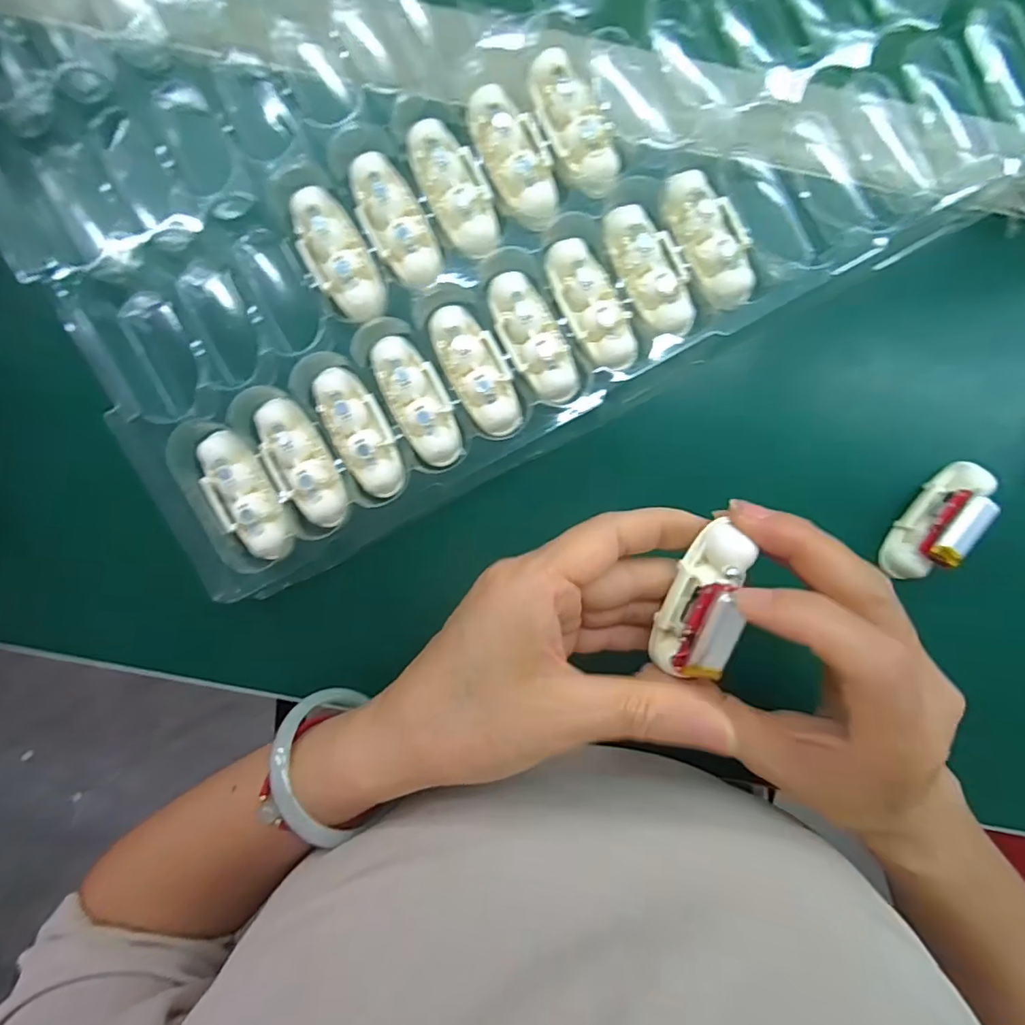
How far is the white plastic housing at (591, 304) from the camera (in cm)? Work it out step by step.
Endpoints: (556, 241), (627, 369)
Real size ~ 6.7 cm
Apparent size = sqrt((627 - 556)**2 + (369 - 241)**2) = 146 px
Focal length ~ 540 px
Distance from the camera = focal length * real size / apparent size = 540 * 6.7 / 146 = 24.8 cm
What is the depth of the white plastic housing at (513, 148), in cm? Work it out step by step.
Endpoints: (479, 87), (545, 228)
Real size ~ 7.0 cm
Apparent size = sqrt((545 - 479)**2 + (228 - 87)**2) = 156 px
Distance from the camera = focal length * real size / apparent size = 540 * 7.0 / 156 = 24.2 cm
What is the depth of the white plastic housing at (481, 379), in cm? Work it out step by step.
Endpoints: (442, 306), (509, 435)
Real size ~ 6.7 cm
Apparent size = sqrt((509 - 442)**2 + (435 - 306)**2) = 145 px
Distance from the camera = focal length * real size / apparent size = 540 * 6.7 / 145 = 25.0 cm
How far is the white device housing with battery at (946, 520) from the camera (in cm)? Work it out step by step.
Endpoints: (985, 468), (896, 580)
Real size ~ 6.7 cm
Apparent size = sqrt((985 - 896)**2 + (580 - 468)**2) = 143 px
Distance from the camera = focal length * real size / apparent size = 540 * 6.7 / 143 = 25.3 cm
